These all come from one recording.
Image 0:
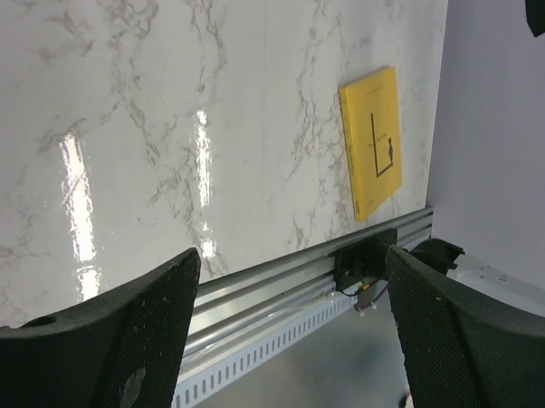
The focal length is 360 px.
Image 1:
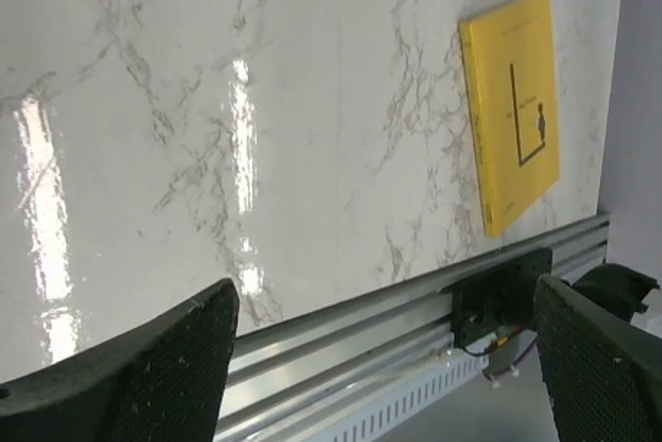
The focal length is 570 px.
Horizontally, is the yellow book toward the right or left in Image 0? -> right
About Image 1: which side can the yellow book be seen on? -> right
